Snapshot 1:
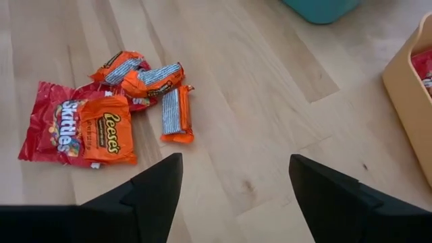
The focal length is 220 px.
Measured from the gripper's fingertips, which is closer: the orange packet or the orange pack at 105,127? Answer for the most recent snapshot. the orange packet
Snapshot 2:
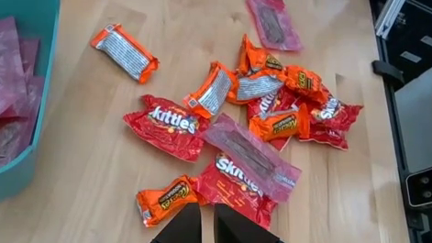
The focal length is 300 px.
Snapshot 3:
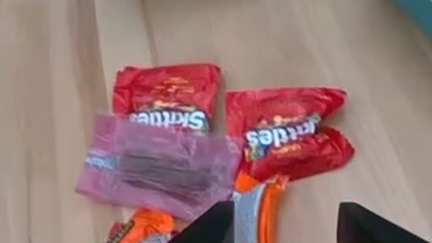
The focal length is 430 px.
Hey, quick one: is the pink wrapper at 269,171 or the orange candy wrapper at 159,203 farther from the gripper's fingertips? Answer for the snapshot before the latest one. the pink wrapper
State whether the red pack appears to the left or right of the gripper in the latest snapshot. right
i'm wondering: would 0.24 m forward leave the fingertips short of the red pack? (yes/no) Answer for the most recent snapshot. no
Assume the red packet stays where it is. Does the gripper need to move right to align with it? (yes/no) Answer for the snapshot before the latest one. no
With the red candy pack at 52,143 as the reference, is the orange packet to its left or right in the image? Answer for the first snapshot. right
